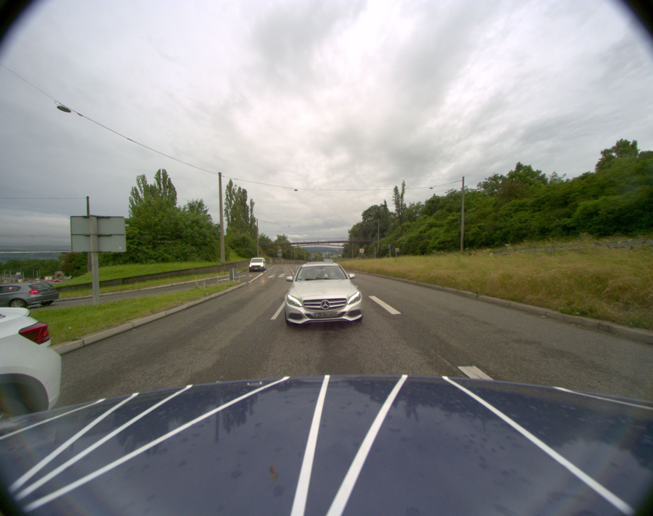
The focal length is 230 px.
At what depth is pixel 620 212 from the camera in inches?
706

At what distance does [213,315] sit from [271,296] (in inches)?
143

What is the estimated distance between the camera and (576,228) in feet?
70.2

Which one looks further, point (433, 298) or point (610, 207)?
point (610, 207)

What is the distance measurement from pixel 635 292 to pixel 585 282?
76 cm

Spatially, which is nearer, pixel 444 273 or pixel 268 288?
pixel 444 273

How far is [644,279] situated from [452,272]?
5.63 meters

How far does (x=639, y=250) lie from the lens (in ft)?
20.2

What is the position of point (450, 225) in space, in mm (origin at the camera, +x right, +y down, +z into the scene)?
(21452, -6069, 40012)

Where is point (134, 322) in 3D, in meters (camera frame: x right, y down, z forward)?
(-5.15, 1.65, 6.13)

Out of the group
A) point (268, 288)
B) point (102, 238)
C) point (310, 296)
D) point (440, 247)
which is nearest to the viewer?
point (310, 296)

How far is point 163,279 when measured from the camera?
19.9 metres

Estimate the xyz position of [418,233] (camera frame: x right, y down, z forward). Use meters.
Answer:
(19.88, -6.03, 50.43)

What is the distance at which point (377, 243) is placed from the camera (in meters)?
69.1

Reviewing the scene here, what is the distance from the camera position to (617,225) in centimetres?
1817

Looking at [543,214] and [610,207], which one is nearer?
[610,207]

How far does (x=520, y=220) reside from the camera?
26720 millimetres

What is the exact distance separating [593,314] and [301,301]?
6097 mm

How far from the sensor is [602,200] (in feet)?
63.5

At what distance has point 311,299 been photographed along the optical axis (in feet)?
16.4

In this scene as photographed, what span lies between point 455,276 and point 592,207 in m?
20.1

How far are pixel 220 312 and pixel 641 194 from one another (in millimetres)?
29925

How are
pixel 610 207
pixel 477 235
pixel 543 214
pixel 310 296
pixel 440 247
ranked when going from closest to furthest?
pixel 310 296 < pixel 610 207 < pixel 543 214 < pixel 477 235 < pixel 440 247
